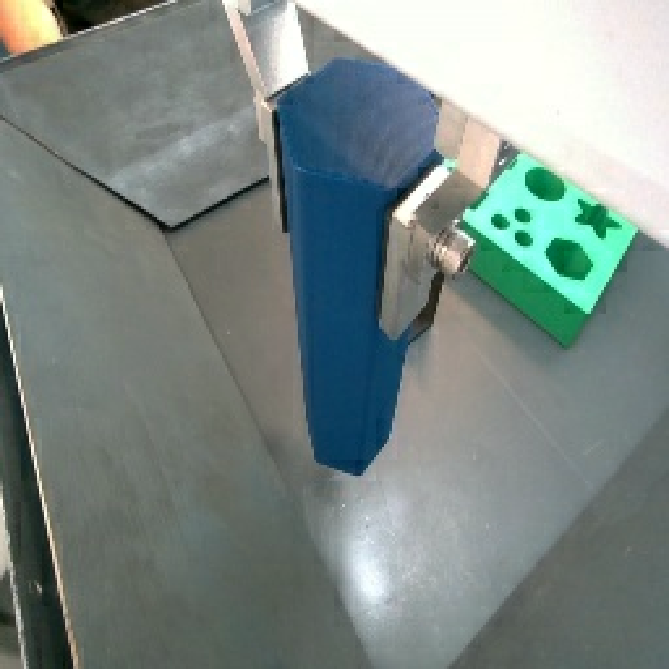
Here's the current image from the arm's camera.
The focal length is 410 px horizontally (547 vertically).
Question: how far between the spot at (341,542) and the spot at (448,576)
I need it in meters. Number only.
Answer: 0.098

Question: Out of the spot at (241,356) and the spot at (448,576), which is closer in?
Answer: spot at (448,576)

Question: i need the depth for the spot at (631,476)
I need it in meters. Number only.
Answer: 0.383

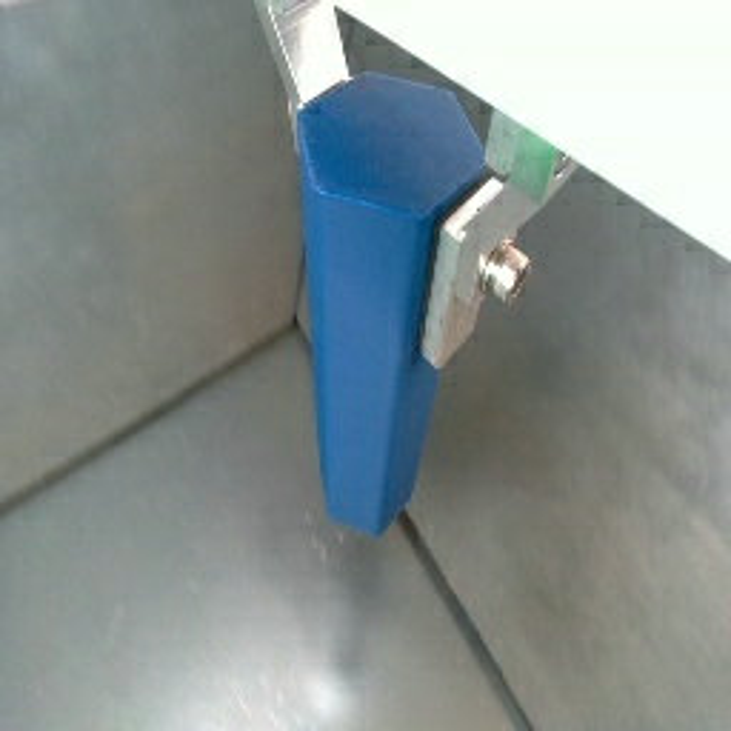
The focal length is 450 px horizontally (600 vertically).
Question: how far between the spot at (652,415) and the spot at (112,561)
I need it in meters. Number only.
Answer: 0.318

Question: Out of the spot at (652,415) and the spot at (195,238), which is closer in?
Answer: spot at (652,415)

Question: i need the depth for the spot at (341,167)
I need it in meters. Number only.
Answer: 0.120

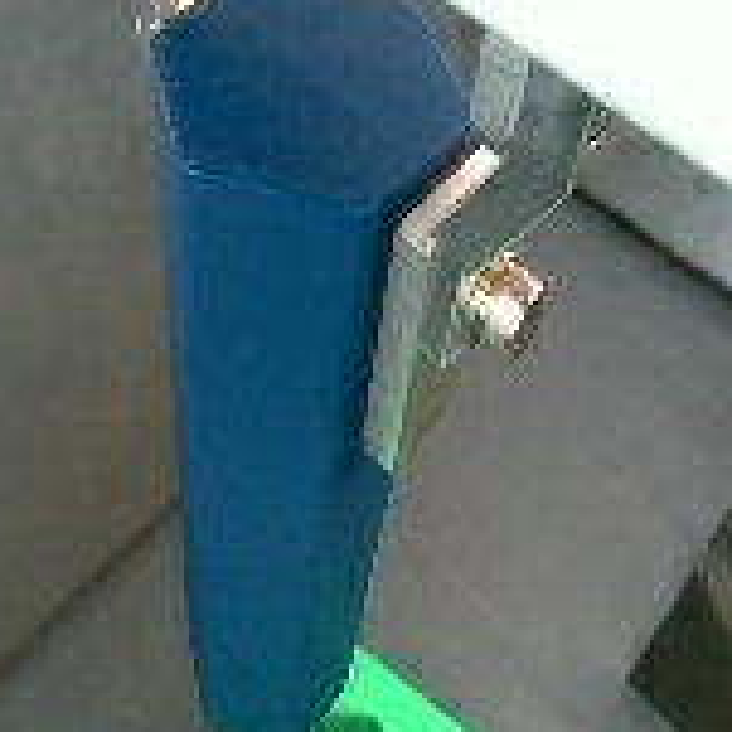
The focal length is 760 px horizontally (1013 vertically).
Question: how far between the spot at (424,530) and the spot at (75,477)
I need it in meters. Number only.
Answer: 0.184

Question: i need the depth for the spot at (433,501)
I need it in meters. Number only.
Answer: 0.421

